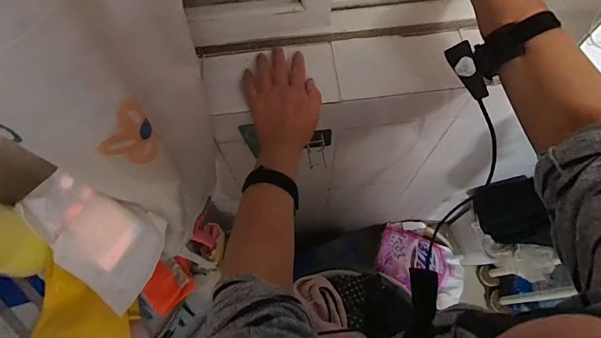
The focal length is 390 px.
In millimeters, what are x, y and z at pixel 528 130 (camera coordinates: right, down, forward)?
(249, -42, 422)

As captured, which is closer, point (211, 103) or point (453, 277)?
point (211, 103)

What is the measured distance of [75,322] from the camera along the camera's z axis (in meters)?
0.500

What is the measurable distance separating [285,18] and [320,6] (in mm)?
52

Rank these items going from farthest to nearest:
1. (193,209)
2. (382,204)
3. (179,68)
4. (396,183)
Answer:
(382,204) > (396,183) > (193,209) > (179,68)

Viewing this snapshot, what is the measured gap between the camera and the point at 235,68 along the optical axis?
0.592 m

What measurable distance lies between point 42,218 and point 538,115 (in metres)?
0.614

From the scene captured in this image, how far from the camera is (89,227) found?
0.523 meters

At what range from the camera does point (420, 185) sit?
1008 mm

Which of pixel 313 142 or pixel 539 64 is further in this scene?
pixel 313 142

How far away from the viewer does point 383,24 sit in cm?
59.4

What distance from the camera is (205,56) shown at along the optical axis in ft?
1.931

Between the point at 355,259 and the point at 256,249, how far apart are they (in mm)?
952

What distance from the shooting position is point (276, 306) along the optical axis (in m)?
0.324

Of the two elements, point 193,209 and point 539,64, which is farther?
point 193,209

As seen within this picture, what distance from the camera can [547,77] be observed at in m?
0.378

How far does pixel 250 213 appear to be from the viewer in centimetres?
42.7

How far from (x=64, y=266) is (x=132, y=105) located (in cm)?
30.0

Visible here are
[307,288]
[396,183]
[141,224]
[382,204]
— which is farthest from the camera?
[382,204]

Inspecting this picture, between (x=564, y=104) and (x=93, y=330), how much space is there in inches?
23.42

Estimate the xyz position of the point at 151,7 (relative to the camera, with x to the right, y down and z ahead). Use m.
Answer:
(-0.142, -0.154, 0.368)

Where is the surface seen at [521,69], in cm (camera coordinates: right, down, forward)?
(22.8, -10.3, 39.8)

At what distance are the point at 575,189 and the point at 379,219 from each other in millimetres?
947
